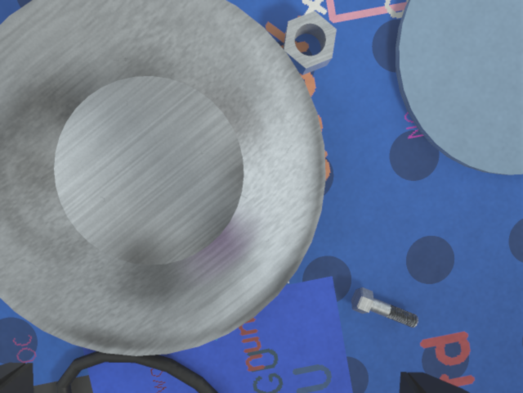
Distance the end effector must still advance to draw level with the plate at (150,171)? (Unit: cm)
4.7 cm
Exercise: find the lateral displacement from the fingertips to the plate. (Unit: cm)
3.3 cm to the left
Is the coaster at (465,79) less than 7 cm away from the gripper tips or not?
No
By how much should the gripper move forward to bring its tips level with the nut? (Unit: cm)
4.7 cm
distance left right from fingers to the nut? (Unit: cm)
3.6 cm to the right
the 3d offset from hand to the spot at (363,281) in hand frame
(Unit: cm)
5.9 cm to the right, then 1.5 cm up, then 5.3 cm forward
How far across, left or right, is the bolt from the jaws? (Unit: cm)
6.4 cm to the right
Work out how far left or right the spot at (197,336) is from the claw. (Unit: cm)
1.2 cm to the left
